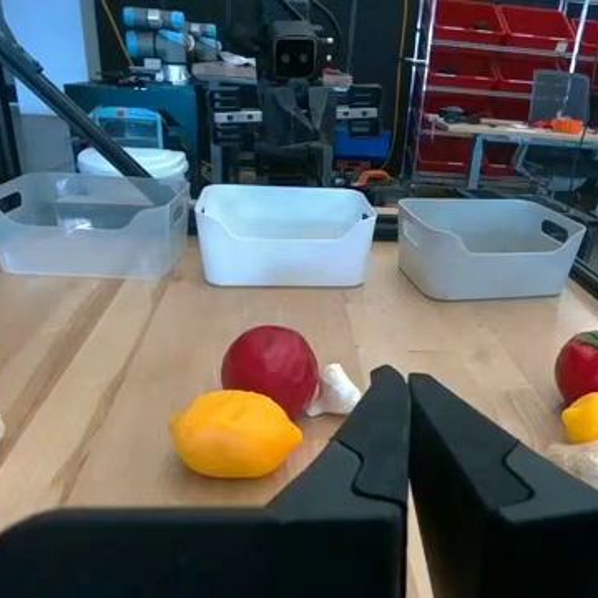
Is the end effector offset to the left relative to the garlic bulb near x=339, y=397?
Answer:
no
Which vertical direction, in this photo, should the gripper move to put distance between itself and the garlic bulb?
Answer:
up
